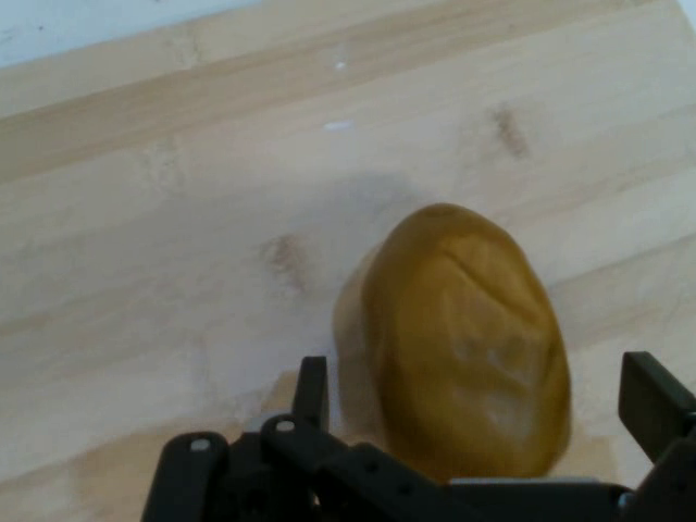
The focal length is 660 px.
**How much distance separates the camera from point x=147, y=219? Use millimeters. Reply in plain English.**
It's about 235 mm away.

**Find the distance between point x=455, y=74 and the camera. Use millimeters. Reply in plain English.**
I'd estimate 261 mm.

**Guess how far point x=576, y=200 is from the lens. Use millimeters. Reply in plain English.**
Roughly 250 mm.

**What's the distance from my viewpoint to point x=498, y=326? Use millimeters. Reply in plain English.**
180 mm or so.

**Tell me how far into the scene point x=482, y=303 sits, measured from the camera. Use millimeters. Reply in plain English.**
Roughly 182 mm.

